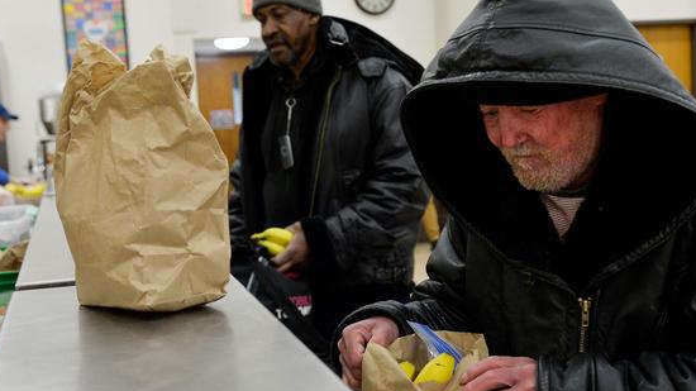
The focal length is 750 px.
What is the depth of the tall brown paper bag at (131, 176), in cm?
90.4
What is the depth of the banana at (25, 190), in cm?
414.6
